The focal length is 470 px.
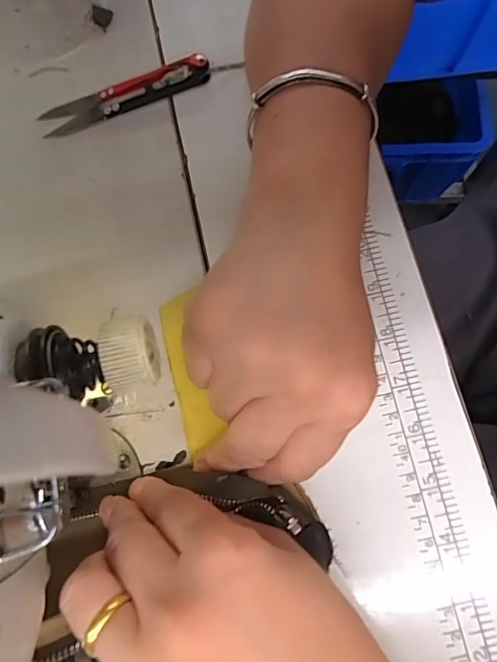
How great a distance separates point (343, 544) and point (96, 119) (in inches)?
10.79

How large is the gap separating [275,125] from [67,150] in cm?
14.2

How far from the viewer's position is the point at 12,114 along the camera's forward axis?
0.290m

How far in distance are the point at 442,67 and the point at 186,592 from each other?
618mm

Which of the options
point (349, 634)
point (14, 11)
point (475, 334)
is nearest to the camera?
point (349, 634)

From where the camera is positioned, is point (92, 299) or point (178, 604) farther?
point (92, 299)

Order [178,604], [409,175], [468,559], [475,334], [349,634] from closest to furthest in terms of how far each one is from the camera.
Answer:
[178,604]
[349,634]
[468,559]
[475,334]
[409,175]

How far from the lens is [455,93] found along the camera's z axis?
74.4 centimetres

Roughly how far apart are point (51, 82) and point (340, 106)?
19.4 centimetres

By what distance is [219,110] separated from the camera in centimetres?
28.2

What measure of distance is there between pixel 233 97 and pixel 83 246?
5.05 inches

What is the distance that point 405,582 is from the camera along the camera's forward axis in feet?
0.738

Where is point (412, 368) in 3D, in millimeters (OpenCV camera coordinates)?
(85, 20, 248)

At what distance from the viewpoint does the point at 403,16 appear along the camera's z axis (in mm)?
249

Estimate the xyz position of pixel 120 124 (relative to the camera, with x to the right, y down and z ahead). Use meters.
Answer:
(-0.077, -0.125, 0.282)

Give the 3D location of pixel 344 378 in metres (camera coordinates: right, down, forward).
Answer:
(0.034, 0.017, 0.166)

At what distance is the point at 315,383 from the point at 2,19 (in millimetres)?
271

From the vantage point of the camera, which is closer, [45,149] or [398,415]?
[398,415]

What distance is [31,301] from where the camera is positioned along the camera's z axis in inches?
10.43

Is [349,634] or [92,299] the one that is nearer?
[349,634]

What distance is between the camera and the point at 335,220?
0.197 metres

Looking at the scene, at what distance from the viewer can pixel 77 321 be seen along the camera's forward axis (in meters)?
0.260

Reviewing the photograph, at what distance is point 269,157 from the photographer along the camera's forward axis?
0.208m
